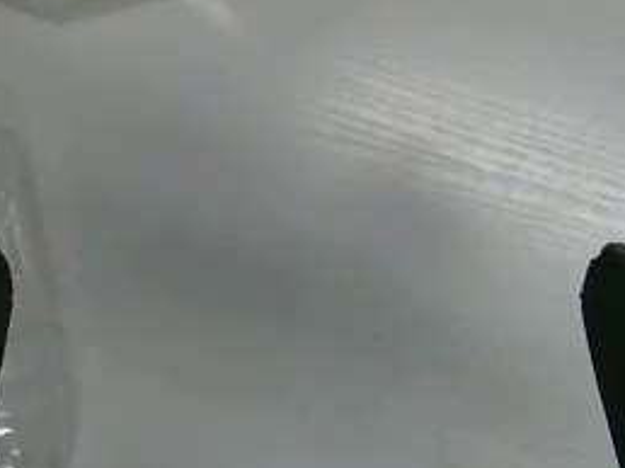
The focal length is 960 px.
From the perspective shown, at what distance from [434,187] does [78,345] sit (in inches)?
7.28

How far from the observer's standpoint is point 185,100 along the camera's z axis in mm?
450

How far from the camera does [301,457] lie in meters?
0.458

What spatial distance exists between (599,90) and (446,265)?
10.7cm

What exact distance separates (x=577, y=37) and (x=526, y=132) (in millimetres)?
50

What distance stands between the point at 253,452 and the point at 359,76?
0.183 m

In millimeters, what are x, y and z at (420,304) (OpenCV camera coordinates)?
(50, 31, 448)

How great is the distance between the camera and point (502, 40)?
0.435 m

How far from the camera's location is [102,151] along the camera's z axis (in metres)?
0.456

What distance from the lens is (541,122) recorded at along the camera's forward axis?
0.437 m

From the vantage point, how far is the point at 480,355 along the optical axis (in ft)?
1.468

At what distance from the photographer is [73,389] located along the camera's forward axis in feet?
1.527

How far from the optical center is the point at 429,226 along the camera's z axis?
0.445m

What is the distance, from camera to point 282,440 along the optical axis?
45.9 cm

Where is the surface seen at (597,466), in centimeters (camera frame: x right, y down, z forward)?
(13.0, 10.5, 44.7)

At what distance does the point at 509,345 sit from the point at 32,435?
0.230 meters

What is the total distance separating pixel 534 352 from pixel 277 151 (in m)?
0.150

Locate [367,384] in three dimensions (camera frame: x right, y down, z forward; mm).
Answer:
(25, 69, 453)
